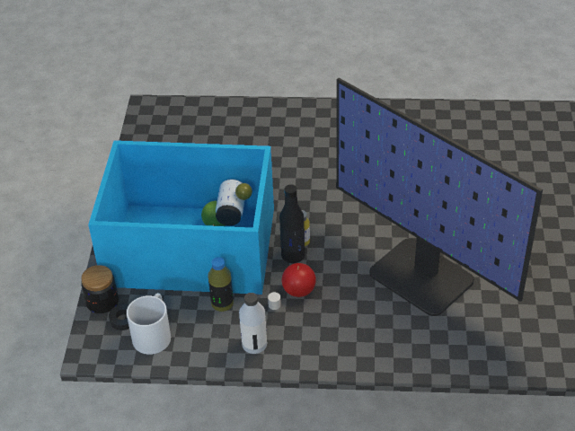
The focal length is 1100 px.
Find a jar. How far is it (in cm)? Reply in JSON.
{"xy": [99, 289], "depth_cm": 261.0}
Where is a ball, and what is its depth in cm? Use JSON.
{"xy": [243, 191], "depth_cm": 273.8}
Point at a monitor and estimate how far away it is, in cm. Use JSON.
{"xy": [433, 204], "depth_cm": 252.4}
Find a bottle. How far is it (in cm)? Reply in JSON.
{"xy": [220, 285], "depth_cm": 260.0}
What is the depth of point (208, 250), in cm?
260.6
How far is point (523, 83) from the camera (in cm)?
428.9
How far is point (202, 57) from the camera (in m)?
4.473
